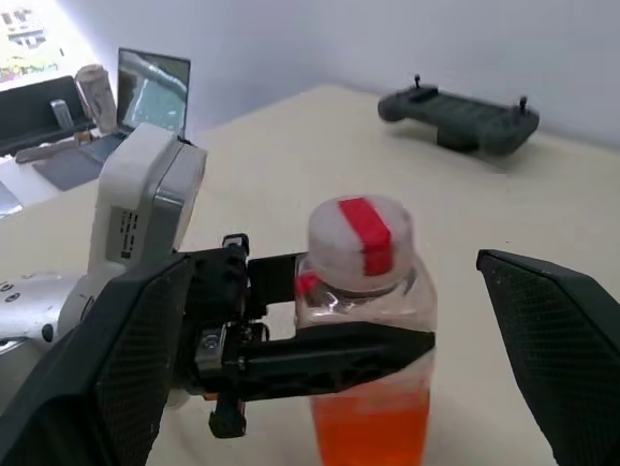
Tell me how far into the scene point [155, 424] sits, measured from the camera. about 7.5 centimeters
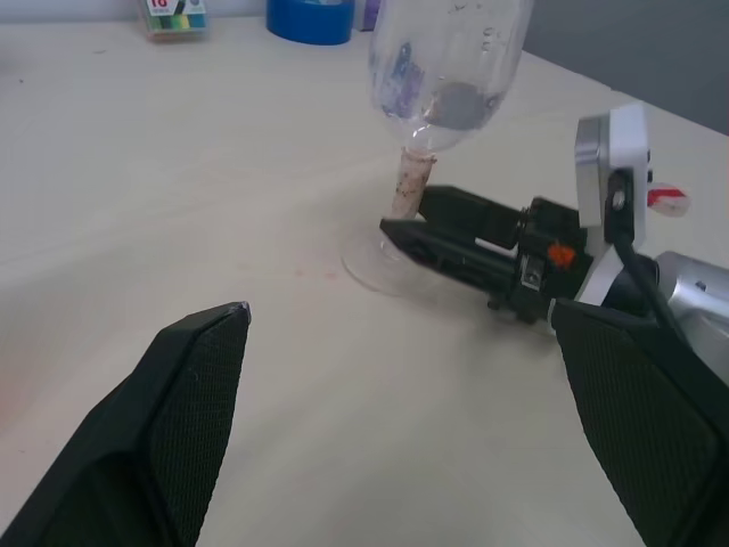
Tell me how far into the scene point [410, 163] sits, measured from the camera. about 23.5 centimeters
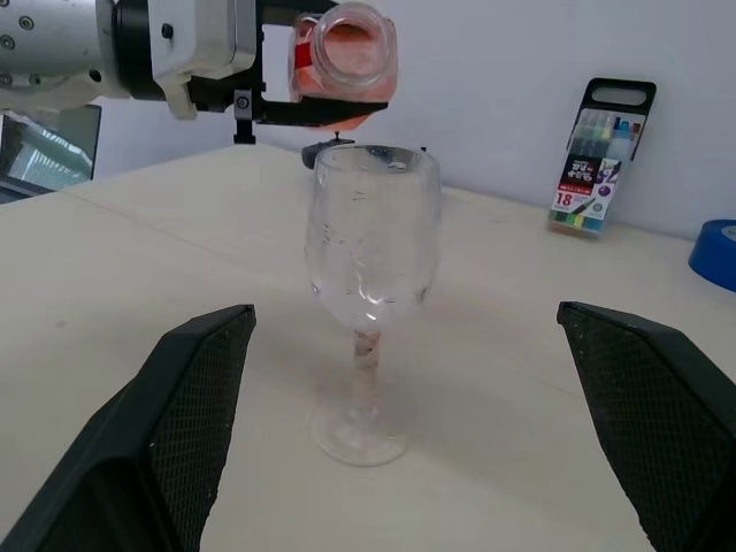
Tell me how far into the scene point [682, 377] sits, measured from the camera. about 6.7 centimeters
